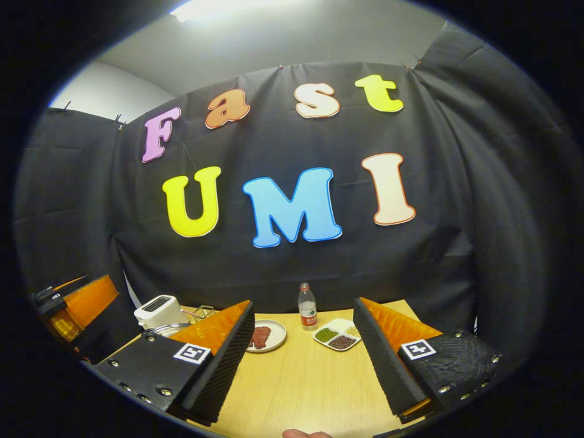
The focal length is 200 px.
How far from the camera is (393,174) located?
2.130ft

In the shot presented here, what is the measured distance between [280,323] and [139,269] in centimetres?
80.6

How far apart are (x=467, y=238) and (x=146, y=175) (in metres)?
1.55

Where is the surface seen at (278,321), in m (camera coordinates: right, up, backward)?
(-0.057, -0.470, -0.692)

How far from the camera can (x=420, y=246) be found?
24.75 inches

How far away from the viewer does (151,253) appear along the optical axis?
795 millimetres

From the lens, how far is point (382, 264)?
0.67 meters

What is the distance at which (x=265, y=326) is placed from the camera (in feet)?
2.11

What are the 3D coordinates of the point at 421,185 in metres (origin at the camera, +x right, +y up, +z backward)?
(0.498, 0.152, -0.625)

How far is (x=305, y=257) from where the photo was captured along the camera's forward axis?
728mm

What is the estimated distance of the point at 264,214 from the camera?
0.74 m

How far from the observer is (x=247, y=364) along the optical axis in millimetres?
443

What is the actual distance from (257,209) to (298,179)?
20.7cm

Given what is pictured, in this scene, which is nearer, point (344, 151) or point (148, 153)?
point (344, 151)

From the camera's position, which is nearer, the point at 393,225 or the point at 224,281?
the point at 393,225

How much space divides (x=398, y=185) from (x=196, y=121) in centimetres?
95.8

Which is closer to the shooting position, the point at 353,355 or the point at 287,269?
the point at 353,355
